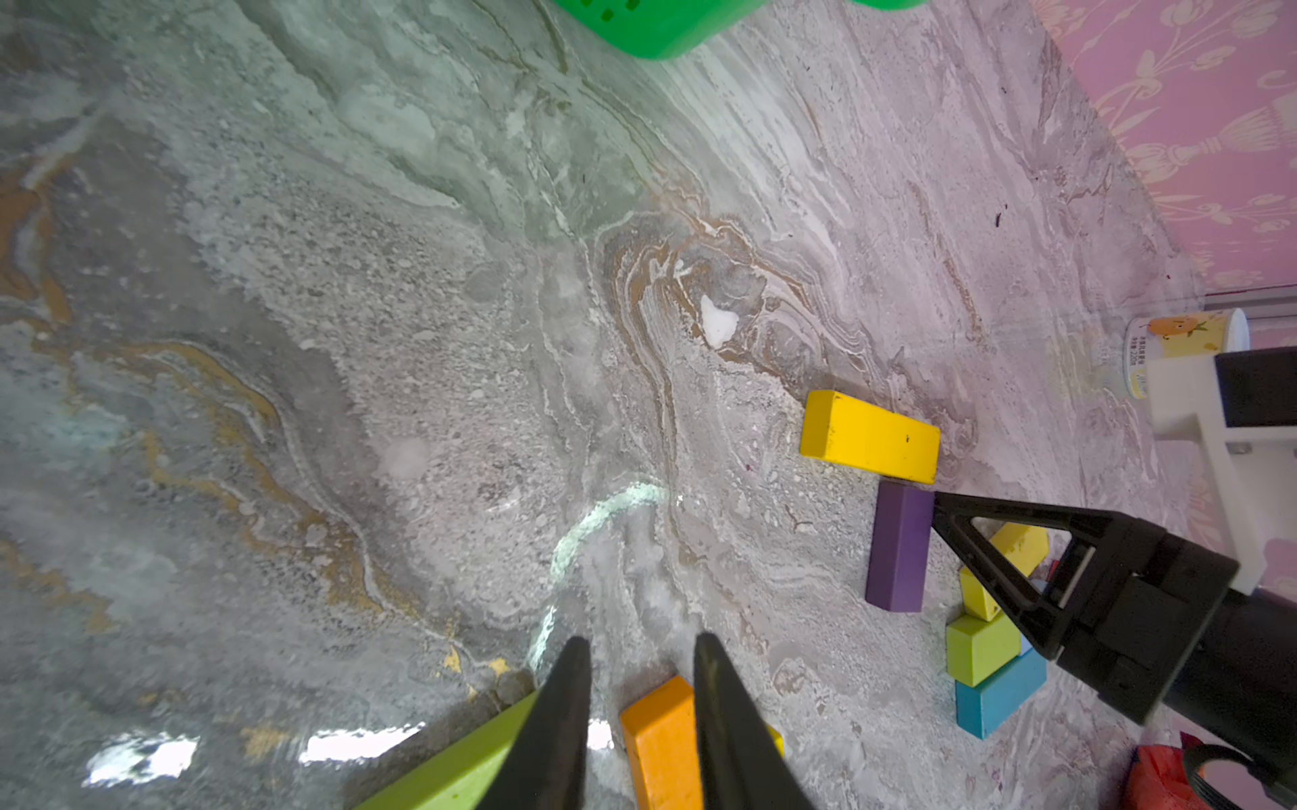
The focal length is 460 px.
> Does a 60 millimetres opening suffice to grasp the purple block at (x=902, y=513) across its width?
Yep.
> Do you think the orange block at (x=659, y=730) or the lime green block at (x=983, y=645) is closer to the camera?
The orange block.
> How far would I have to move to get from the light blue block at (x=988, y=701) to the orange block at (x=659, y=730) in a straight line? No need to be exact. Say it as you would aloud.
Two hundred forty-four millimetres.
